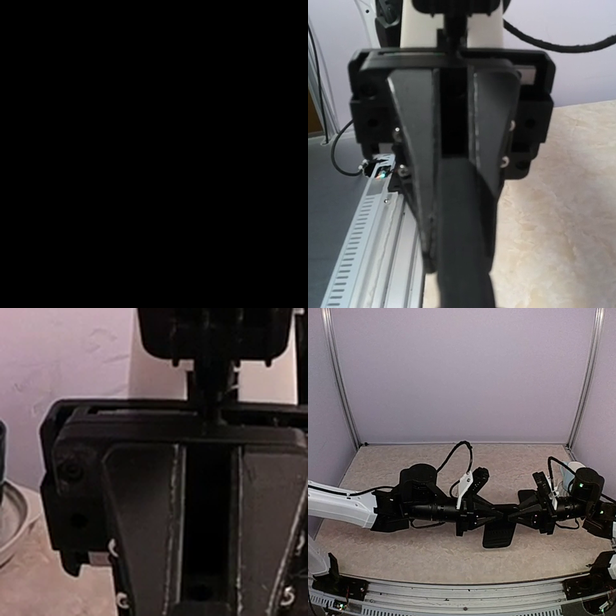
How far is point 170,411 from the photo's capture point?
16.4 cm

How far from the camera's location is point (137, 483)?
0.14m

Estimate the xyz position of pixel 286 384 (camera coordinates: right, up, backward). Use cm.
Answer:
(3.9, 2.4, -16.6)

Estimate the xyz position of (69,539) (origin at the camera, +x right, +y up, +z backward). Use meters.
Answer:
(-0.027, -0.024, -0.177)

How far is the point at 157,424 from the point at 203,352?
1.25 inches

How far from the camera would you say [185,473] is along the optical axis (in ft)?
0.48

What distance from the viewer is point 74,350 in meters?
0.60

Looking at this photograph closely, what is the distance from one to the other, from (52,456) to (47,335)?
1.548 feet

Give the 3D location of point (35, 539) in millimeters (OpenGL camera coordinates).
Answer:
(-117, -75, -549)

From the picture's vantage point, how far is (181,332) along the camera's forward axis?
0.12m

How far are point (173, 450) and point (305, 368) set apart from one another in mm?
116

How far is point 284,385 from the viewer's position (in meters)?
0.17

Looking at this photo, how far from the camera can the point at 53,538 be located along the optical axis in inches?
6.97

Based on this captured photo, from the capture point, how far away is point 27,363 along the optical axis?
615mm

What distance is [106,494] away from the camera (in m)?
0.14
